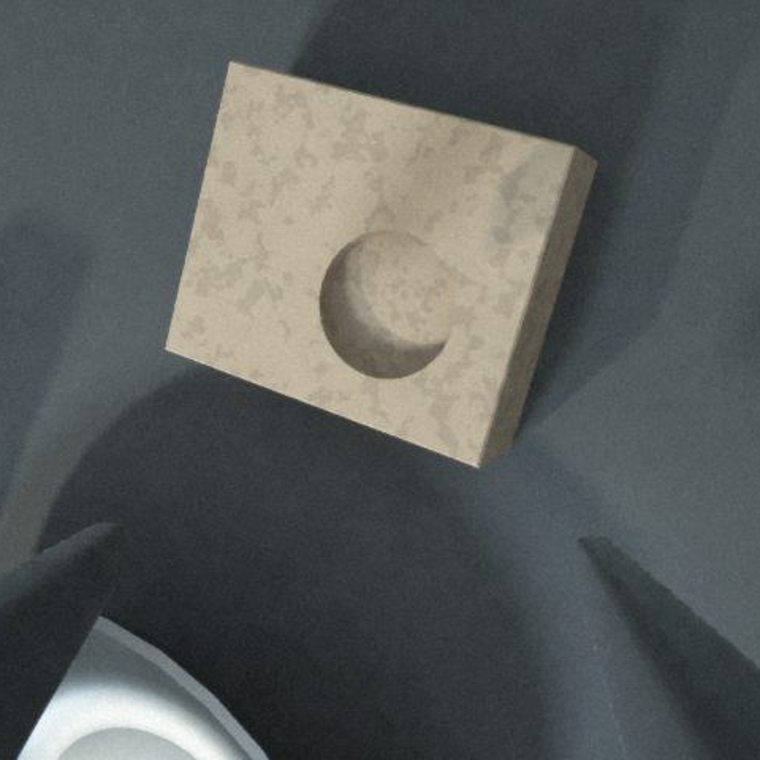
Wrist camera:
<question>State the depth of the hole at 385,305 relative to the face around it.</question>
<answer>Roughly 0.5 centimeters.</answer>
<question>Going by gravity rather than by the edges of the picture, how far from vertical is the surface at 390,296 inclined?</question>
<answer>Roughly 90 deg.</answer>
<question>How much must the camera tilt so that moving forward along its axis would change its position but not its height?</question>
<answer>Roughly 66 deg.</answer>
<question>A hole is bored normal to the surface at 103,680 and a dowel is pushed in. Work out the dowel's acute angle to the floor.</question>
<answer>Roughly 58 deg.</answer>
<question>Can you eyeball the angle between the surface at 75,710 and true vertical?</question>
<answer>Roughly 87 deg.</answer>
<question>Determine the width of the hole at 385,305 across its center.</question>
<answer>Roughly 2.8 centimeters.</answer>
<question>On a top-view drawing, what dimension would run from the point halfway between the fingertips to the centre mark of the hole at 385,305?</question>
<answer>Roughly 4.1 centimeters.</answer>
